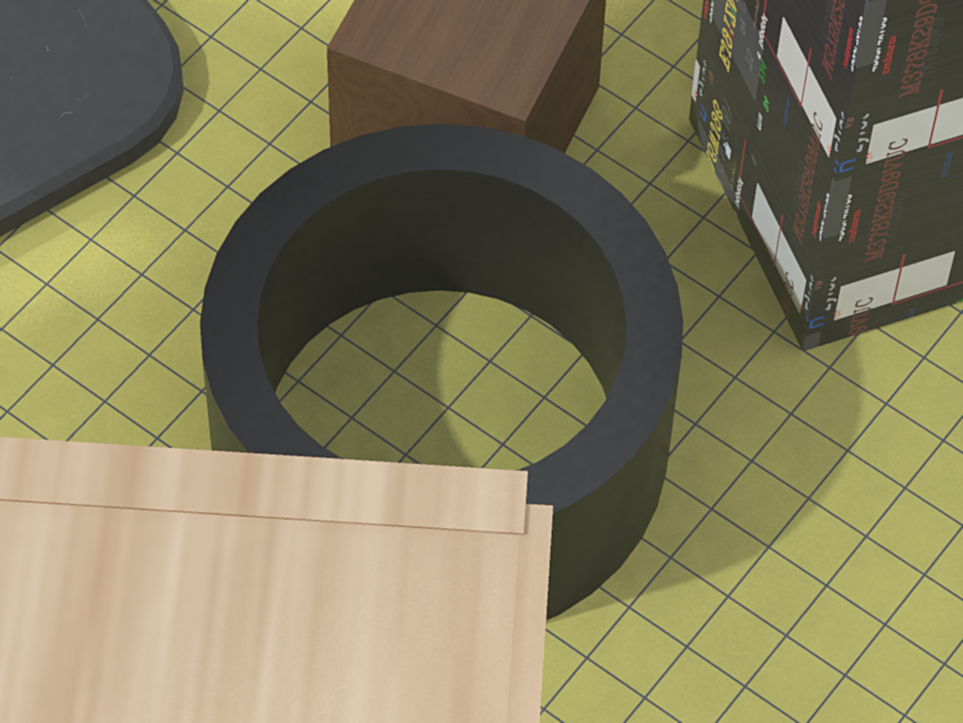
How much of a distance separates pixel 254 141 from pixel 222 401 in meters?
0.109

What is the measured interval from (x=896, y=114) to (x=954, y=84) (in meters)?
0.013

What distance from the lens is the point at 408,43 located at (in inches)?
28.86

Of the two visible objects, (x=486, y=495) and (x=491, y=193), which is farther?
(x=491, y=193)

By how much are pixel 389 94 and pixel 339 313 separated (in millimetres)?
51

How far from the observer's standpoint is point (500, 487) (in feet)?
1.413

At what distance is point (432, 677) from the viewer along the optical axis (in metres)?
0.417

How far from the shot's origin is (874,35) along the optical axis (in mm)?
650

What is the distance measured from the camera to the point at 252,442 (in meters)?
0.680

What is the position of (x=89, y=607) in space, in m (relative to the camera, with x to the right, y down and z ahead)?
(-0.049, 0.031, 0.421)

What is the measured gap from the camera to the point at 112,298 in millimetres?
753

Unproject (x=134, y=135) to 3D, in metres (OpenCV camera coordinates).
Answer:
(-0.079, -0.051, 0.765)

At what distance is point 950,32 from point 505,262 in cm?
12.6

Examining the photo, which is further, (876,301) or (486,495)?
(876,301)

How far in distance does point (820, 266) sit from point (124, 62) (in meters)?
0.171

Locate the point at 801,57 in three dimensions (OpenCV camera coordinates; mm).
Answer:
(65, -62, 688)

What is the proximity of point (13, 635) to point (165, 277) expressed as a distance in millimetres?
342

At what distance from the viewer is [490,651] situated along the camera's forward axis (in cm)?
41.9

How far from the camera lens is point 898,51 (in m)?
0.658

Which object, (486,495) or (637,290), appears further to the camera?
(637,290)

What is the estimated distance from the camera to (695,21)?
2.611ft
